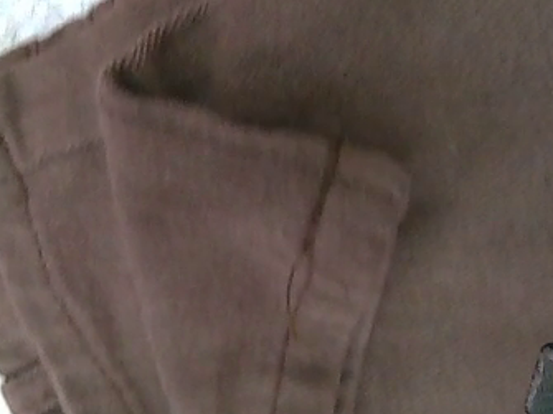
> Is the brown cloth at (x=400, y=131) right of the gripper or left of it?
For the brown cloth at (x=400, y=131), it's right.
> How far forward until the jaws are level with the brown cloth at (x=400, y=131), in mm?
Roughly 41 mm ahead of the tips.
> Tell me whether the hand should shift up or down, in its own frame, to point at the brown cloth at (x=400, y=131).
Go up.
